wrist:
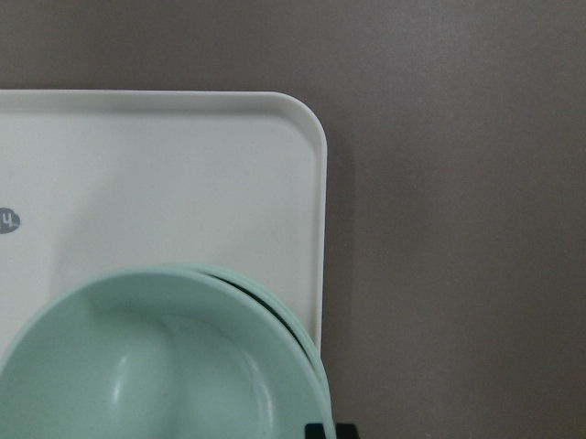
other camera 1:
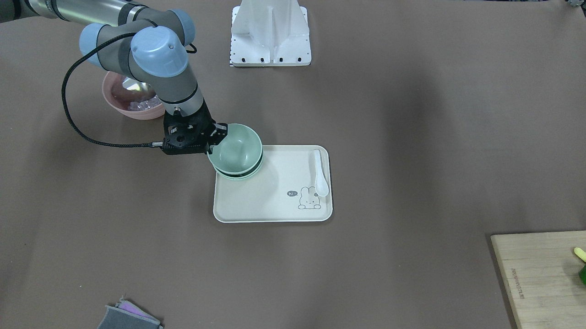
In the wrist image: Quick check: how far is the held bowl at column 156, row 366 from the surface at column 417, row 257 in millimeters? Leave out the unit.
156
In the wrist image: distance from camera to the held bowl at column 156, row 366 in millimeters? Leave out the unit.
222
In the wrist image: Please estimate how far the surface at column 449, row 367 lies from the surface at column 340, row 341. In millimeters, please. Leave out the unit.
63
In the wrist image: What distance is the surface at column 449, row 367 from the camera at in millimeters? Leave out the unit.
242
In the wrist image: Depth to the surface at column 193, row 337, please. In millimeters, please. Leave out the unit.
223
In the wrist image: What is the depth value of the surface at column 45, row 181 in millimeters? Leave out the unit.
263
